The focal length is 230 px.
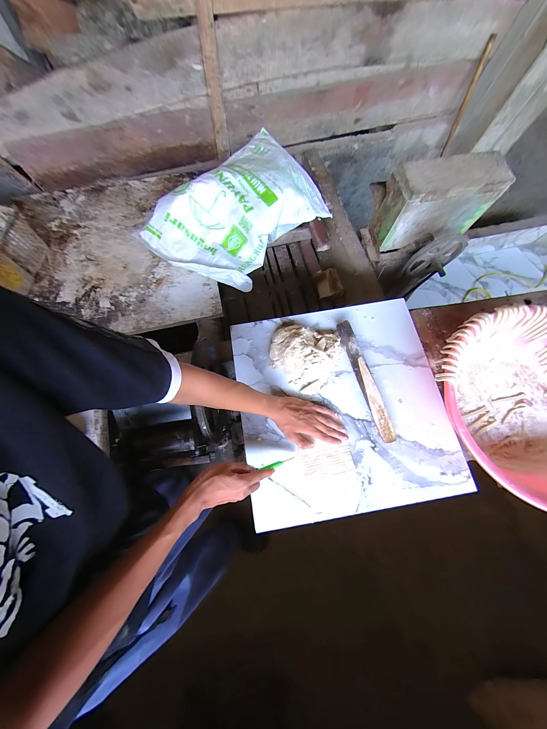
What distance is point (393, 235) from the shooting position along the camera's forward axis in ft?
2.699

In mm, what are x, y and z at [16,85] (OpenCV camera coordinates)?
(-839, -912, 756)

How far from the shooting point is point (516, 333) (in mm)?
555

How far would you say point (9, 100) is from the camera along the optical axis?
2.535ft

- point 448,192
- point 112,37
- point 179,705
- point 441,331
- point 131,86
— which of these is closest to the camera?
point 441,331

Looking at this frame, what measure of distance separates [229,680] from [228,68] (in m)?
2.861

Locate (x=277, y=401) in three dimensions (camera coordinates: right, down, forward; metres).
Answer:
(0.010, 0.083, 0.519)

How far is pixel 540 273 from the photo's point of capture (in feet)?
5.500

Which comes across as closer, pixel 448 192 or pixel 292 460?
pixel 292 460

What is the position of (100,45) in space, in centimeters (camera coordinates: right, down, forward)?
(-67.9, -125.5, 91.0)

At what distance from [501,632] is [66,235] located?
2.985 metres

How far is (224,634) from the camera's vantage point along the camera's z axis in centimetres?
147.0

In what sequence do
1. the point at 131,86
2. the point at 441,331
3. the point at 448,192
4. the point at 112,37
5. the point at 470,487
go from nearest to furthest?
the point at 470,487 → the point at 441,331 → the point at 448,192 → the point at 131,86 → the point at 112,37

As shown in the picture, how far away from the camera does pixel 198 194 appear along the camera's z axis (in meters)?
0.766

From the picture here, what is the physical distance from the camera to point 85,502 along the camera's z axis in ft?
0.786

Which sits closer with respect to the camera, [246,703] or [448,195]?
[448,195]

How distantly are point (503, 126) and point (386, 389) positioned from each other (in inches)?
65.31

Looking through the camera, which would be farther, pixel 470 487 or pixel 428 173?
pixel 428 173

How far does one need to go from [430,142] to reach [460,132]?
138 millimetres

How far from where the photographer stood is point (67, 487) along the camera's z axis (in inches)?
8.99

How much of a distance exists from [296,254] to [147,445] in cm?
100.3

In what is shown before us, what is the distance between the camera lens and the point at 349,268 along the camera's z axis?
0.963 meters

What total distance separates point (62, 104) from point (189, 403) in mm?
1214
